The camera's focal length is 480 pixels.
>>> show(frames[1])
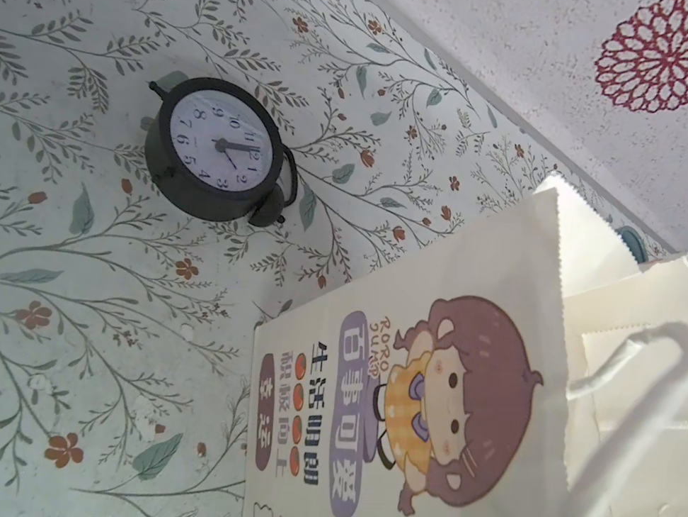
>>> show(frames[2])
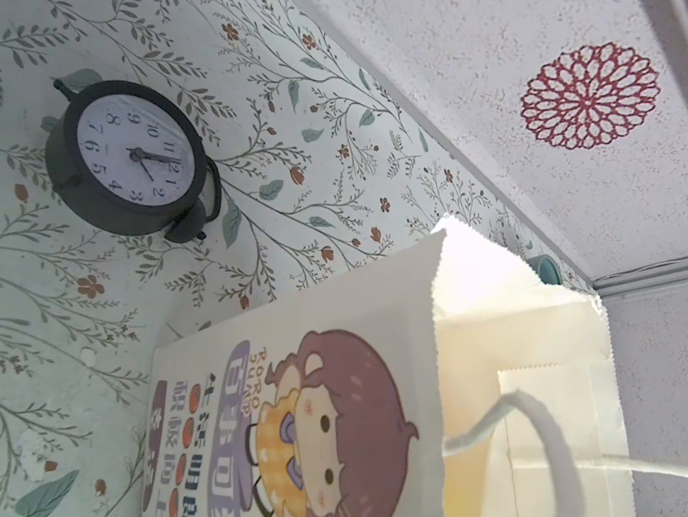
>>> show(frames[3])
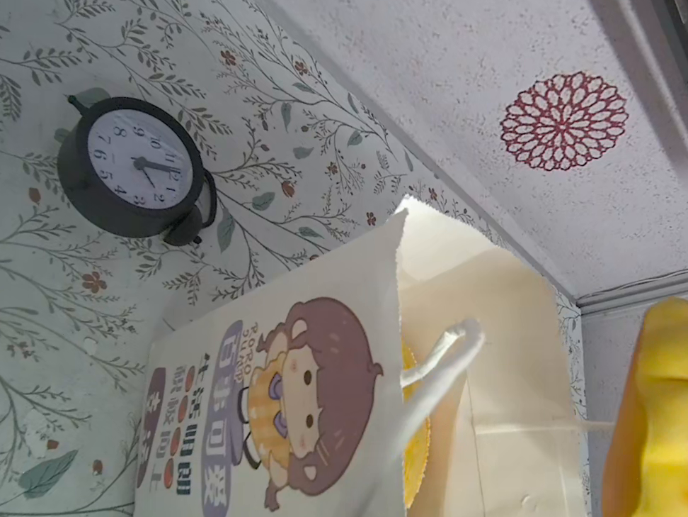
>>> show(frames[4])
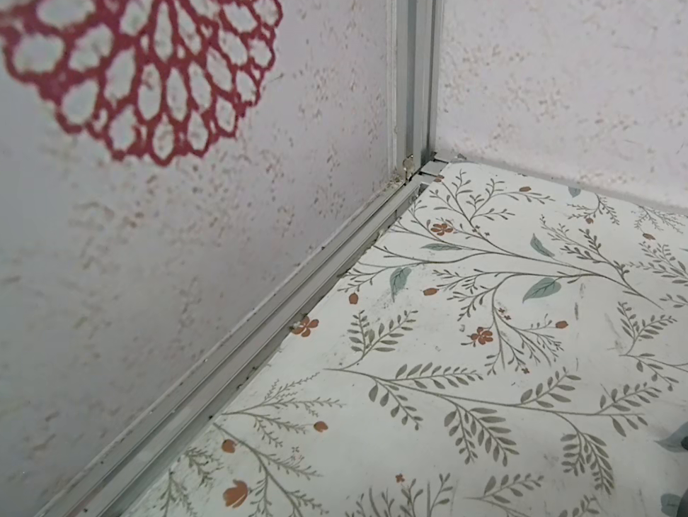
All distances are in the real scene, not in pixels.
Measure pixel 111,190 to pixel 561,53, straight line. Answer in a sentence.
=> The straight-line distance between pixel 111,190 and pixel 561,53 is 35.2 cm.
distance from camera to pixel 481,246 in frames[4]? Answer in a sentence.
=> Measured from the camera, pixel 481,246 in frames[4] is 34.0 cm away.
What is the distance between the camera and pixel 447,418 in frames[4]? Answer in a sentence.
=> The camera sees pixel 447,418 in frames[4] at a depth of 23.2 cm.
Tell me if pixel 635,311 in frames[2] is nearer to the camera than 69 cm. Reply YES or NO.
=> NO
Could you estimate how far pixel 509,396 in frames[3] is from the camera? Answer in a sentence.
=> In camera coordinates, pixel 509,396 in frames[3] has a depth of 24.0 cm.
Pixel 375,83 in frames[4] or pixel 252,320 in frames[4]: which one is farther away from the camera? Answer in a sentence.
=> Between pixel 252,320 in frames[4] and pixel 375,83 in frames[4], the one that lies farther from the camera is pixel 375,83 in frames[4].
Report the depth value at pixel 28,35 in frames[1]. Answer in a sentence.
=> The camera depth at pixel 28,35 in frames[1] is 35.1 cm.
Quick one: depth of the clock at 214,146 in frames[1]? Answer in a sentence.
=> Relative to the camera, the clock at 214,146 in frames[1] sits at a depth of 36.0 cm.
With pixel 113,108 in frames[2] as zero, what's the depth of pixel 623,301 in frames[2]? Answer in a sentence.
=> From the viewpoint, pixel 623,301 in frames[2] is farther than pixel 113,108 in frames[2] by approximately 57.1 cm.
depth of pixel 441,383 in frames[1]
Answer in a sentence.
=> In camera coordinates, pixel 441,383 in frames[1] has a depth of 16.3 cm.
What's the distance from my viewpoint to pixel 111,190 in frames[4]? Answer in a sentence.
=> The distance from the camera to pixel 111,190 in frames[4] comes out to 26.2 cm.
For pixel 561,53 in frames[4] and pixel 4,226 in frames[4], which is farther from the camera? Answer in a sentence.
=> Looking at pixel 561,53 in frames[4] and pixel 4,226 in frames[4], the one further back is pixel 561,53 in frames[4].
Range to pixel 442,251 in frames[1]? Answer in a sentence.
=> Pixel 442,251 in frames[1] appears at a camera distance of 18.2 cm.
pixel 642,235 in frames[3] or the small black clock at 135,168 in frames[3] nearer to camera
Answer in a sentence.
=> Between pixel 642,235 in frames[3] and the small black clock at 135,168 in frames[3], the lens is nearest to the small black clock at 135,168 in frames[3].
